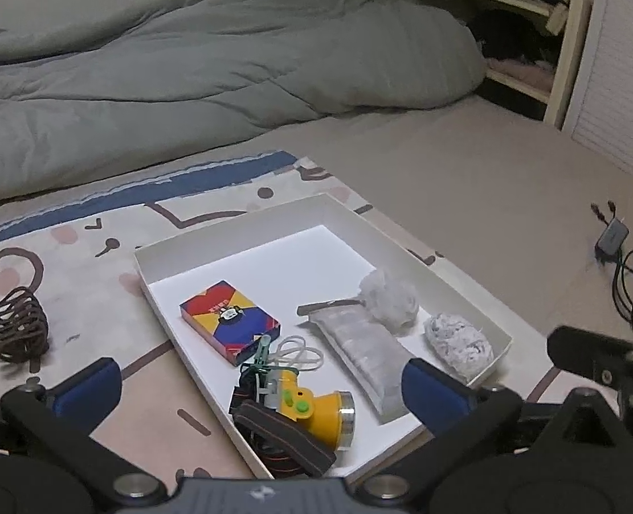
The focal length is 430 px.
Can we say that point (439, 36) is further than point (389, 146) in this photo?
Yes

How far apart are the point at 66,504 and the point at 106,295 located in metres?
0.43

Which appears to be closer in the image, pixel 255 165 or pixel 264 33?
pixel 255 165

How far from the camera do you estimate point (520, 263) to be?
595 millimetres

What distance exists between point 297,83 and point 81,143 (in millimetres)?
462

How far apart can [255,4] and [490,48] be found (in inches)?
32.44

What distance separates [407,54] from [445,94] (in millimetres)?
158

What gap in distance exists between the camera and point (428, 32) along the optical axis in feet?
3.63

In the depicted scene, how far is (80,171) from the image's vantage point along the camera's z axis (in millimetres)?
622

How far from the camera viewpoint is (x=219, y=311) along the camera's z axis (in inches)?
16.37

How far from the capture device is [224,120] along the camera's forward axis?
0.78 m

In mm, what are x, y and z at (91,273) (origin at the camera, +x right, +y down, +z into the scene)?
(-260, 19, 446)

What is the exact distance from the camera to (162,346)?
39.1cm

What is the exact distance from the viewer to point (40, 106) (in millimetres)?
604

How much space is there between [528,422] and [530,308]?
492mm

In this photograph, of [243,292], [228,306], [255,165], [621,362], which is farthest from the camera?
[255,165]

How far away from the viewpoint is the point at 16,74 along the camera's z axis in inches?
24.38

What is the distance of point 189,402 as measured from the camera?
34.5cm

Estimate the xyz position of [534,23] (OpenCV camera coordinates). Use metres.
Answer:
(0.828, -0.846, 1.247)

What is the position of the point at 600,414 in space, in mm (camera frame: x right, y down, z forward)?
(66, 35, 76)

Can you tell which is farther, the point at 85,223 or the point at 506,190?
the point at 506,190

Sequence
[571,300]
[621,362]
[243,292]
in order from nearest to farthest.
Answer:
[621,362] → [243,292] → [571,300]

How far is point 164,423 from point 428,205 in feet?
1.75
